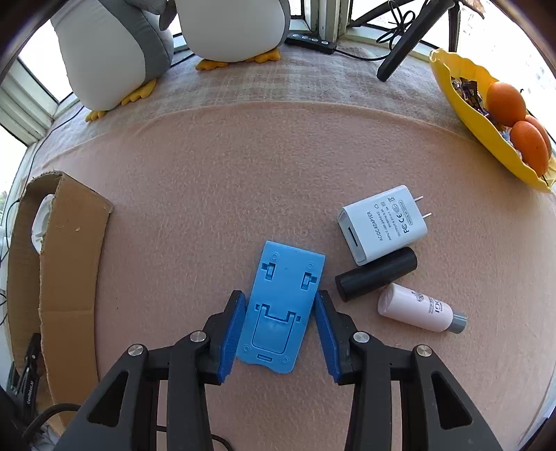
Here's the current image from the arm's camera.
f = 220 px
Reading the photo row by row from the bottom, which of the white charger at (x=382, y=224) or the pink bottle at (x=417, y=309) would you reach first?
the pink bottle
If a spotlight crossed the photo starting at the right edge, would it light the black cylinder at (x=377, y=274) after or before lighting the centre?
before
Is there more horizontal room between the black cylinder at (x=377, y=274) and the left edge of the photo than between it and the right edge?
yes
